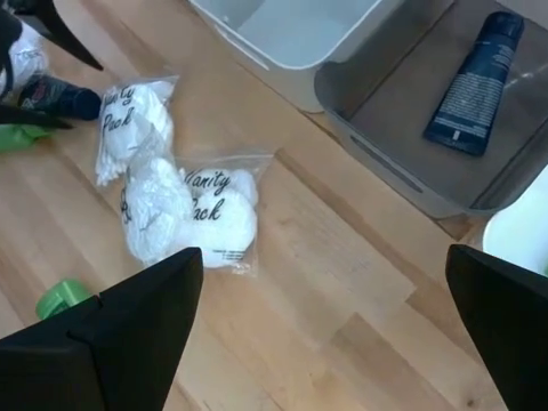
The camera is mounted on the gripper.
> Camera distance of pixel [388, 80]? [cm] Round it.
30 centimetres
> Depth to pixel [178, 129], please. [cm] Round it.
34 centimetres
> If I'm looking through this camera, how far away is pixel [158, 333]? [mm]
82 millimetres
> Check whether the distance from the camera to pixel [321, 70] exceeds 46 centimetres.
No
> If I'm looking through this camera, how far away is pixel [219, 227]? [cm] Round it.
29 centimetres
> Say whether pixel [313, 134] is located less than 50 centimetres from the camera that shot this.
Yes
